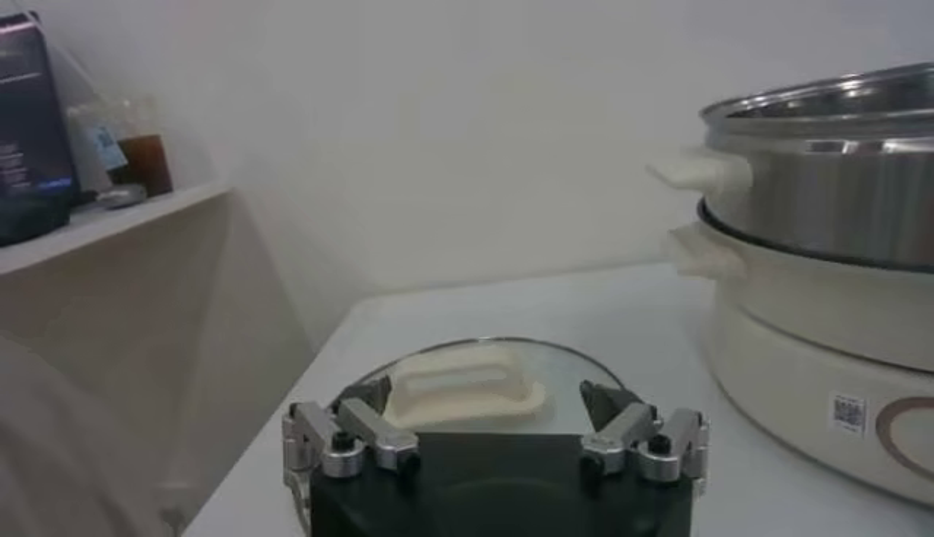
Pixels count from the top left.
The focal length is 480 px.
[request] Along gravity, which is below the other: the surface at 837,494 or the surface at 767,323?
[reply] the surface at 837,494
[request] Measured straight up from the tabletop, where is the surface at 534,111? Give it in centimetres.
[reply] around 22.1 centimetres
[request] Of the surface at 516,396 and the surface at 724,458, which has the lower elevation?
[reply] the surface at 724,458
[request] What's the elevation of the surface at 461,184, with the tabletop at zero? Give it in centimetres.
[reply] around 14.4 centimetres
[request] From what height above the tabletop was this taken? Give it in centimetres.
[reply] around 27.2 centimetres
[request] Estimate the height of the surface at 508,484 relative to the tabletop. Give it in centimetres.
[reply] around 18.4 centimetres
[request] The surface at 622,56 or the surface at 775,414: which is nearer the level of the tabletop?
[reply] the surface at 775,414
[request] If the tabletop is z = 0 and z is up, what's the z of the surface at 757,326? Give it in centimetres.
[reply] around 8.7 centimetres
